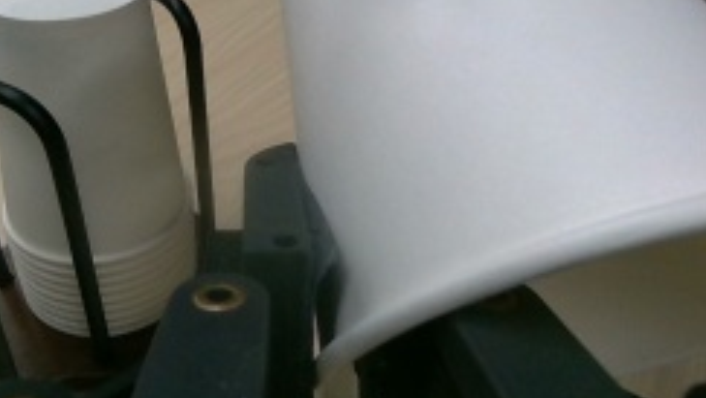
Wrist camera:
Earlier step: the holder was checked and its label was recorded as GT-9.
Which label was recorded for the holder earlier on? The holder's label was recorded as GT-9.
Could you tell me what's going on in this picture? A white cup is held upside down at the dark jaws of a gripper, with a stack of white cups in a black wire holder beside it.
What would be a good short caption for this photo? Gripper with a white paper cup
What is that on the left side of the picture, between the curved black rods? It is an upside-down stack of white cups.
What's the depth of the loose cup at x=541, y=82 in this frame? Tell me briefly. About 76 mm from the camera.
